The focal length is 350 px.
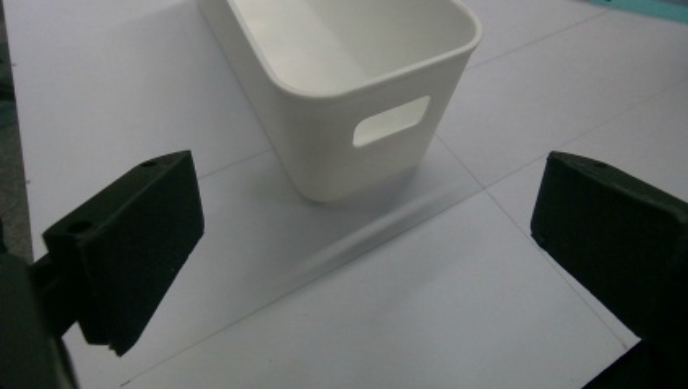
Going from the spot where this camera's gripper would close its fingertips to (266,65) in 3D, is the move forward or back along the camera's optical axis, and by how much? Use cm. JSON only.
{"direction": "forward", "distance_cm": 3.0}

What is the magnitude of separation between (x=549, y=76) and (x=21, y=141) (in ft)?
1.257

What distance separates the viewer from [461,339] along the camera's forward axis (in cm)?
17.5

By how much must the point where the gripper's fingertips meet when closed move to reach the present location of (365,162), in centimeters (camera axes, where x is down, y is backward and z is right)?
(-1.2, -7.9, 0.7)

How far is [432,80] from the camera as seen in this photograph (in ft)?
0.490

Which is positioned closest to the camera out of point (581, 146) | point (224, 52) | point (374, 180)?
point (374, 180)

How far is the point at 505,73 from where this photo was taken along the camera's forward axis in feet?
0.910

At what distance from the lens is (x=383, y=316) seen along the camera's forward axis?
18.0 cm

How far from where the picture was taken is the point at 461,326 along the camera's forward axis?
17.8 centimetres

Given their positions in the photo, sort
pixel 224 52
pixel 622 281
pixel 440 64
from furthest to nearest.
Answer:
pixel 224 52 > pixel 440 64 > pixel 622 281

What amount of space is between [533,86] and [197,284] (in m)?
0.273

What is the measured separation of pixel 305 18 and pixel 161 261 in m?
0.282

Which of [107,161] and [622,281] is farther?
[107,161]

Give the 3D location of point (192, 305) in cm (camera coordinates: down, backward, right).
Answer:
(5.7, -18.0, -7.8)

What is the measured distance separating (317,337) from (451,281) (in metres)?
0.077

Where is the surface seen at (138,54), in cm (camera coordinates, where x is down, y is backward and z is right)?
(-11.3, -28.0, -16.4)

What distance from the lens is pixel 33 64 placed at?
10.62 inches

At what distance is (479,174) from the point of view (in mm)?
227

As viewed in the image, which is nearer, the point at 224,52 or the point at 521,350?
the point at 521,350

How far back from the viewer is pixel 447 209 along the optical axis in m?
0.213

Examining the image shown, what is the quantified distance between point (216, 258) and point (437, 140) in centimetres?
16.0

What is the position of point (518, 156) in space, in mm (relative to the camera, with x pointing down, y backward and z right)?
(-26, -235, 117)

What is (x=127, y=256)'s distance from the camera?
6.6cm

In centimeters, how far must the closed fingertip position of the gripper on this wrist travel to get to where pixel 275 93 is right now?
5.7

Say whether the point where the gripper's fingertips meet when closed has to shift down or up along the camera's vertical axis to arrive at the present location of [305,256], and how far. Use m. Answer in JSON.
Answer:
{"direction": "down", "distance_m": 0.039}

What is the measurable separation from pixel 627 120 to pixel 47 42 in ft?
1.485

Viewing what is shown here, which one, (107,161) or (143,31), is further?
(143,31)
